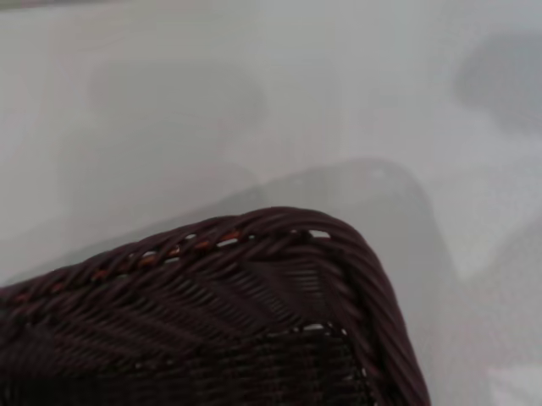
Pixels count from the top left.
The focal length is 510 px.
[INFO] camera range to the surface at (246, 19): 34.3 centimetres
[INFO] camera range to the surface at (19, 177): 35.7 centimetres
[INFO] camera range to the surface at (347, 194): 32.4 centimetres
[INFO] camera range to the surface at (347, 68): 33.2 centimetres
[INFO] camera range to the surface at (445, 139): 32.0 centimetres
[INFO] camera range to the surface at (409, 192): 31.9 centimetres
